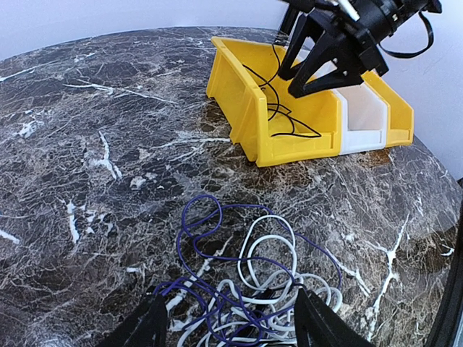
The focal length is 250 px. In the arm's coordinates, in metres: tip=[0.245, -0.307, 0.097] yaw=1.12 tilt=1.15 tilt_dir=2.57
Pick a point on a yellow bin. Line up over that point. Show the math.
Yellow bin: at (234, 87)
Spot straight below the gripper: (198, 326)
Error right in the picture ≈ 0.017 m
Error up in the picture ≈ 0.234 m
Picture right, in the arm's axes = (cos(yaw), sin(yaw)) = (cos(1.12), sin(1.12)) = (0.436, 0.900)
Picture up, in the arm's axes = (-sin(yaw), cos(yaw)) = (-0.900, 0.436)
Move = error right × picture right + error up × picture up = 0.017 × (0.436, 0.900) + 0.234 × (-0.900, 0.436) = (-0.203, 0.117) m
Goal = tip + move = (0.245, -0.307) + (-0.203, 0.117) = (0.042, -0.190) m
Distance to move = √((-0.203)² + 0.117²) = 0.234 m
Lined up already (within 0.02 m)? 0.234 ≥ 0.02, so no
